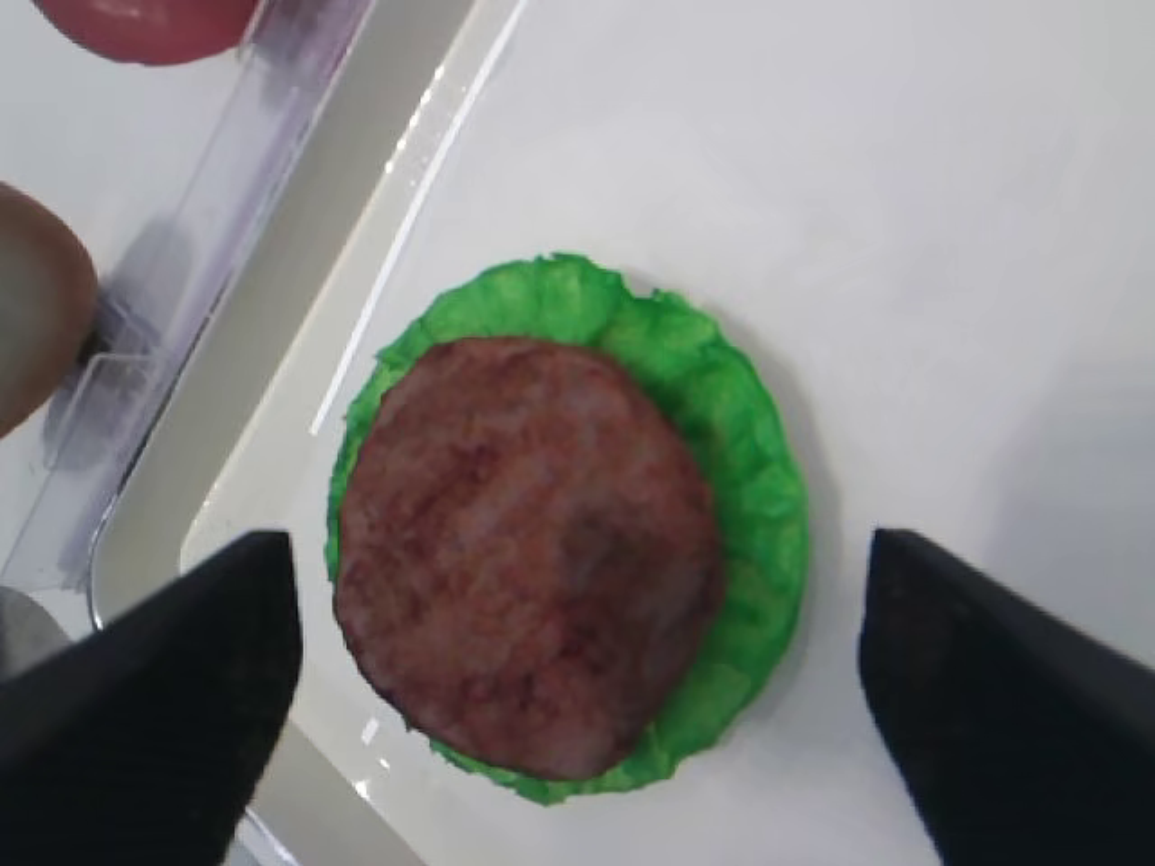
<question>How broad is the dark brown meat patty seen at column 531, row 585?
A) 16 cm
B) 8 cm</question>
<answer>B</answer>
